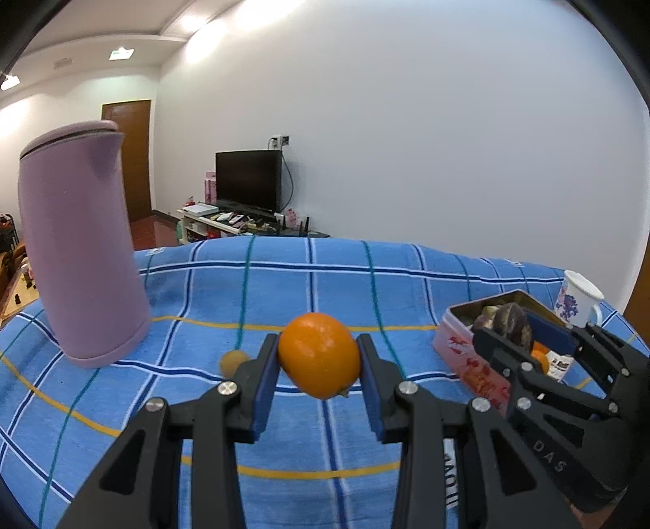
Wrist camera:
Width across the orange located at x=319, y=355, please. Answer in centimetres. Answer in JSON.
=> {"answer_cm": 3.2}
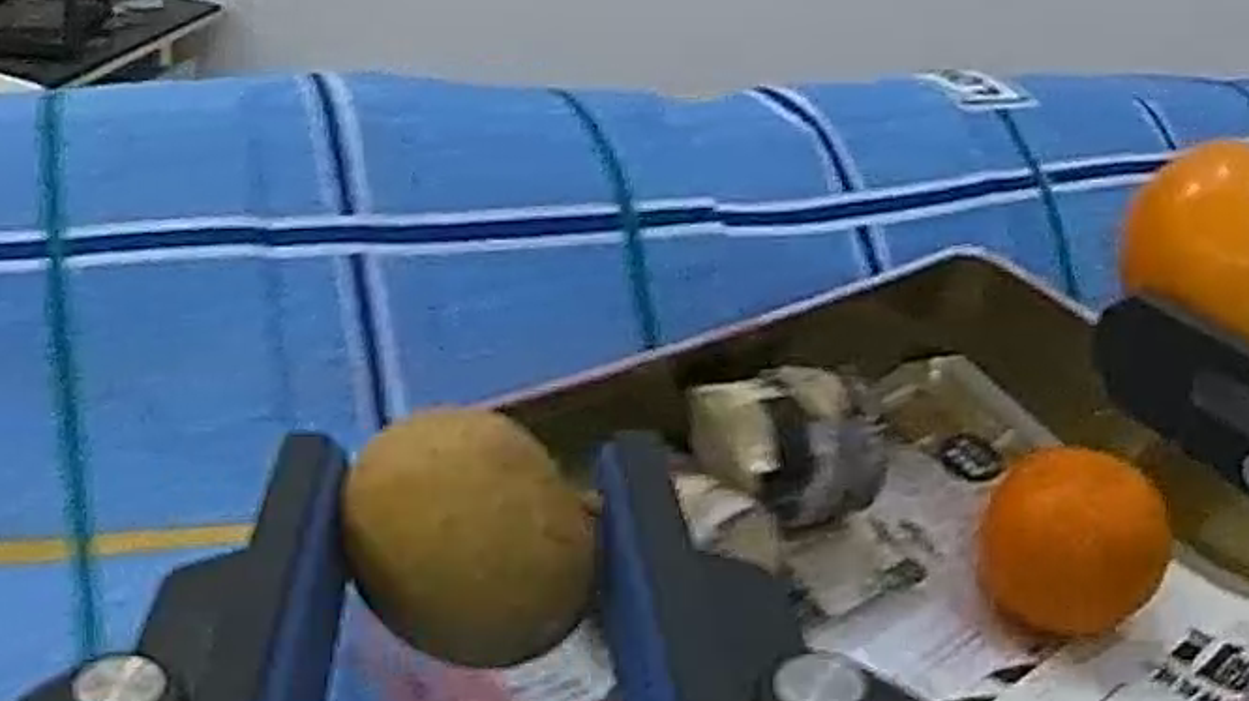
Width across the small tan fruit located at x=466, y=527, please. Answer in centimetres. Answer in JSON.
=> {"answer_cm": 2.3}
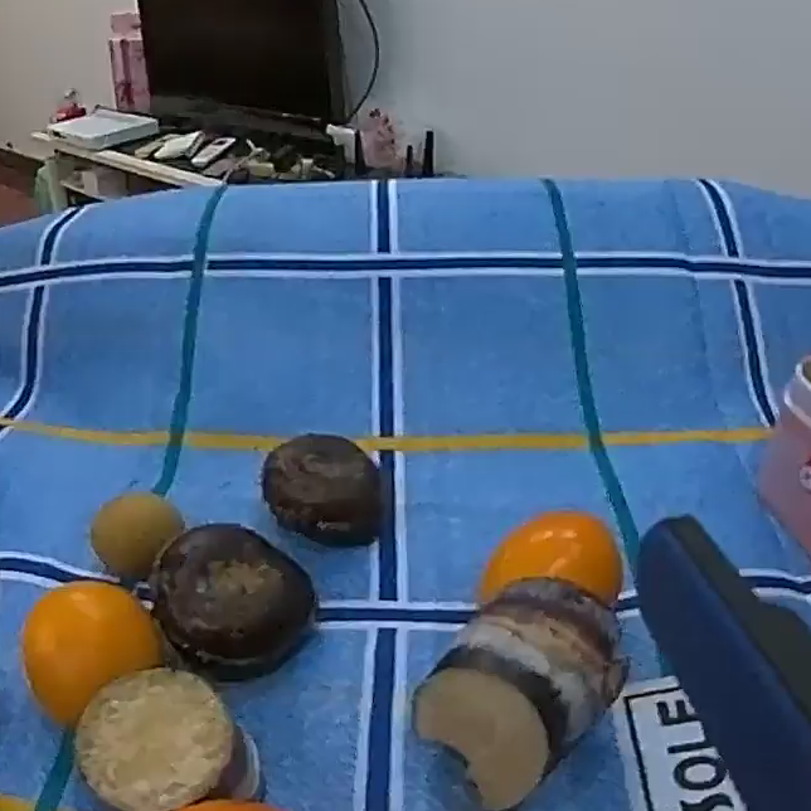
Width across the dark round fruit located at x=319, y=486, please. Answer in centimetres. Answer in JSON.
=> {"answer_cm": 3.7}
